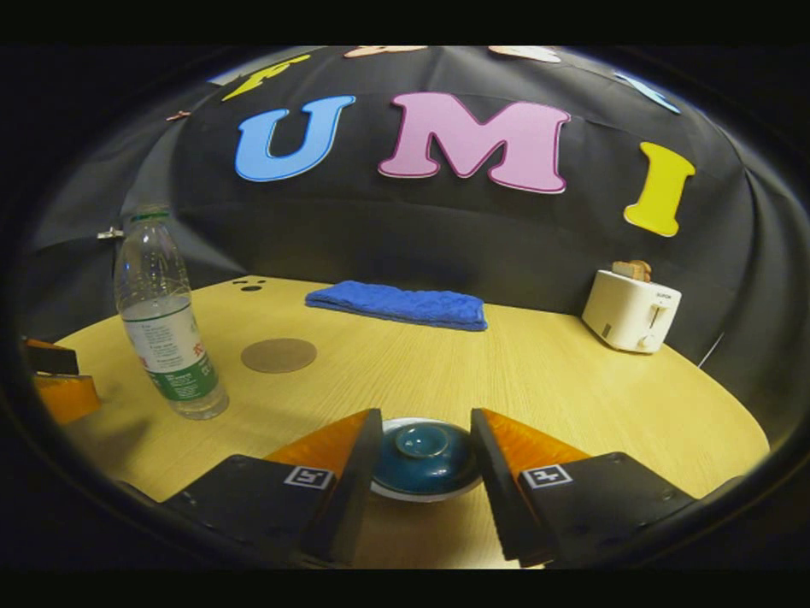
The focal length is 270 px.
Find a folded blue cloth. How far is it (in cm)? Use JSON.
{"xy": [398, 304], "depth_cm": 54.8}
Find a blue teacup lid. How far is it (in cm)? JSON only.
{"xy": [424, 452], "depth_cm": 12.2}
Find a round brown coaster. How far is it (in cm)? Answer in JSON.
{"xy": [278, 353], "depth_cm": 33.3}
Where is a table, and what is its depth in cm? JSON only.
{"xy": [543, 385], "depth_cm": 32.5}
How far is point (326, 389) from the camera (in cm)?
27.5
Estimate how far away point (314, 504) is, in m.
0.06
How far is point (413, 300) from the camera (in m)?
0.58
